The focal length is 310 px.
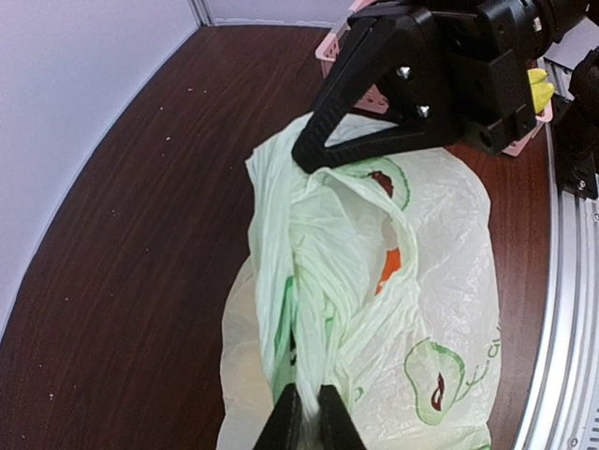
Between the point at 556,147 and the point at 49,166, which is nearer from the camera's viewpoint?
the point at 556,147

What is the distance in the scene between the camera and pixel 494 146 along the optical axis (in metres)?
0.12

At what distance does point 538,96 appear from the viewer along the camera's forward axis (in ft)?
0.87

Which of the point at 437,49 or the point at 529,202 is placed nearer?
the point at 437,49

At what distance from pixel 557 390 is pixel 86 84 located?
2.616 feet

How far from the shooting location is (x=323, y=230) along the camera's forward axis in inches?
5.38

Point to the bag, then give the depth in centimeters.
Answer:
(323,282), 12.6 centimeters

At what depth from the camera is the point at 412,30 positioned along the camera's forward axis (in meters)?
0.10

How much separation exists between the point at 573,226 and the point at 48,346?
0.71 metres

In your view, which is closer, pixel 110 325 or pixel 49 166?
pixel 110 325

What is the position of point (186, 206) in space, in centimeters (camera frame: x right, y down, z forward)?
(-15.2, -3.5, 37.6)

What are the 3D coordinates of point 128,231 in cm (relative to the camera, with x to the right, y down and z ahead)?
(-23.9, -0.5, 37.5)

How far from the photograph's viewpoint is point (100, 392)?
290mm

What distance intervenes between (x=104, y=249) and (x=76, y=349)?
14.1 centimetres

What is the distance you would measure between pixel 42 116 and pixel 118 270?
0.991ft

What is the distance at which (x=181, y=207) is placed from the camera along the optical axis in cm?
37.8

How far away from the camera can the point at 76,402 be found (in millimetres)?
286

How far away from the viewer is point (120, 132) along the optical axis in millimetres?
467
